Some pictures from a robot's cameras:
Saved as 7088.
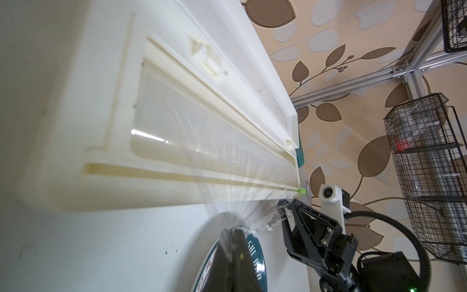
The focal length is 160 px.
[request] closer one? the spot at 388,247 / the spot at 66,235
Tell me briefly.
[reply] It's the spot at 66,235.
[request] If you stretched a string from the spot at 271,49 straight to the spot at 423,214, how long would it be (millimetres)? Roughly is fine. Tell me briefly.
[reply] They're about 626 millimetres apart.
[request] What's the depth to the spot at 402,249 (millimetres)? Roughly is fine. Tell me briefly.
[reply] 502 millimetres from the camera.
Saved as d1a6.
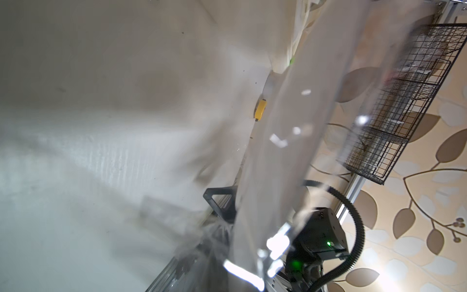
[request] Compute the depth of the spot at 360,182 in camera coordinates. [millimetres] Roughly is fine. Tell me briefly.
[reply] I'd say 560 millimetres.
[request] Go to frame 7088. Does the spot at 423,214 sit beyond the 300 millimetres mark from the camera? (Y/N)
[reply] Y
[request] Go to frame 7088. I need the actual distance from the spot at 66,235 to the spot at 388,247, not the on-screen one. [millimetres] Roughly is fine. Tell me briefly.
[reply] 773 millimetres
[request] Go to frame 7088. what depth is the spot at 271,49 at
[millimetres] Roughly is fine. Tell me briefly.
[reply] I'd say 427 millimetres.
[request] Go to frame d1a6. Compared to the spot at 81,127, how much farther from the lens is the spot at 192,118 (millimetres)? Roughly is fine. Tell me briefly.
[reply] It's 100 millimetres farther away.
